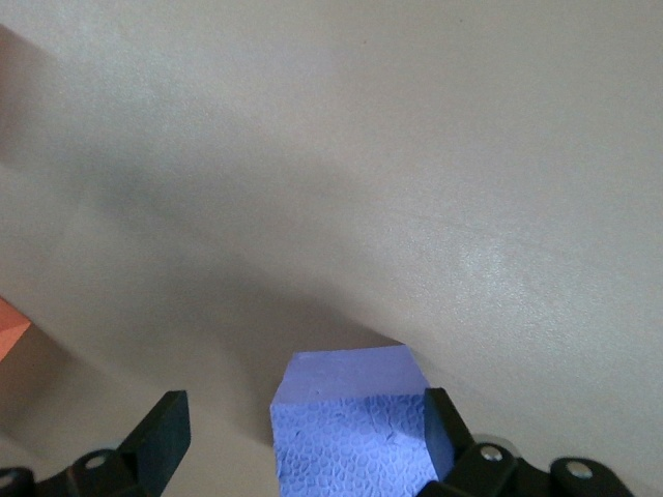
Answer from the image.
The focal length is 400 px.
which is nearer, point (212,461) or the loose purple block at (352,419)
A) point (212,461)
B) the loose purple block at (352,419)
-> B) the loose purple block at (352,419)
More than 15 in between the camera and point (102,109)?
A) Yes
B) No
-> B) No
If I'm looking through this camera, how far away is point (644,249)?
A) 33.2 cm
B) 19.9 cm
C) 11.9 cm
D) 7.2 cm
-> B) 19.9 cm
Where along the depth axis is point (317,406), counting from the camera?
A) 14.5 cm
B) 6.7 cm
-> A) 14.5 cm
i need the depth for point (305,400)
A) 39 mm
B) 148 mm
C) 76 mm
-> B) 148 mm
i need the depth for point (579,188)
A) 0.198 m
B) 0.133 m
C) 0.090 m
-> A) 0.198 m
